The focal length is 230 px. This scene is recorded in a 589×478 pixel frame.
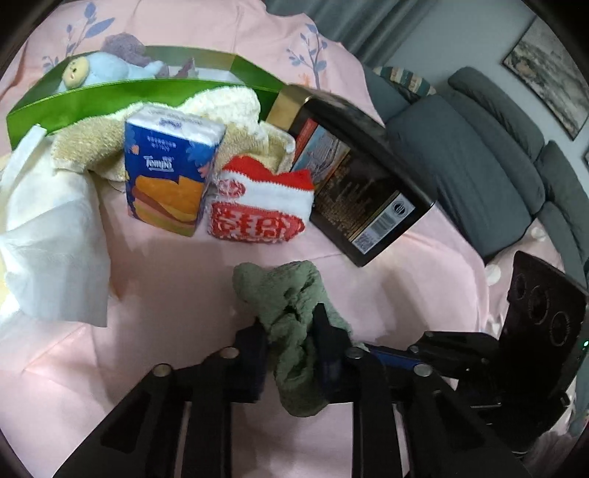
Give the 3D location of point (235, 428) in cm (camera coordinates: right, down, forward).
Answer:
(-2.8, 8.6, 8.2)

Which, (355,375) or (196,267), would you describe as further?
(196,267)

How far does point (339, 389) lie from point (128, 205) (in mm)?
148

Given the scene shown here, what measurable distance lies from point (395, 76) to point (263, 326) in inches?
46.34

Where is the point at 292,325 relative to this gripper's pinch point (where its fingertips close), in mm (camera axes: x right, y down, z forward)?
(0, -2, -35)

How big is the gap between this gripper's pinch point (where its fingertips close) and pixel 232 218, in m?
0.065

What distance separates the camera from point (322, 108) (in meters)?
0.141

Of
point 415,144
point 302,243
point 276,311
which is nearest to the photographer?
point 276,311

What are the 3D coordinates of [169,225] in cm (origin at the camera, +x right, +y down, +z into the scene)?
(-7.7, -1.6, 12.6)

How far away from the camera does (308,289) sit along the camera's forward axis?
0.354 feet

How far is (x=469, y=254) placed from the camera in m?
0.442

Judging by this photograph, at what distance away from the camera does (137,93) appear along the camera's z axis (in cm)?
9.7

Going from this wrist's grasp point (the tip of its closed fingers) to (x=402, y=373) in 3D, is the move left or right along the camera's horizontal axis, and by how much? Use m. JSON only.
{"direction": "right", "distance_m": 0.041}

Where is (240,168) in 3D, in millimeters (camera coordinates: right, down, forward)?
(-32, -51, 130)

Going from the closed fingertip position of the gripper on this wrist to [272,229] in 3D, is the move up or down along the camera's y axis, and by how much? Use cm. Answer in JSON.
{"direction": "up", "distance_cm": 4.9}

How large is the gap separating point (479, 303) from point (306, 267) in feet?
1.513

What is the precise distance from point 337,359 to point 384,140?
0.522 feet

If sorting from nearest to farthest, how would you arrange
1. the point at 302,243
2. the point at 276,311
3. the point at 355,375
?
the point at 355,375 < the point at 276,311 < the point at 302,243

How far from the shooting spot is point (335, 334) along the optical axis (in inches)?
3.56

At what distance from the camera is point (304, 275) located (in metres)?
0.110

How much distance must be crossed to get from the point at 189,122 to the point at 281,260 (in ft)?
0.354

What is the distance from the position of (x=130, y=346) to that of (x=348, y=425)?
5.16 inches

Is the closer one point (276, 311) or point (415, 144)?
point (276, 311)

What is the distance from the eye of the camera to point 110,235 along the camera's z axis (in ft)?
0.352

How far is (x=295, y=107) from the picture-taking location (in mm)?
148

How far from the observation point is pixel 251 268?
0.382ft

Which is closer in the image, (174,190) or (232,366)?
(232,366)
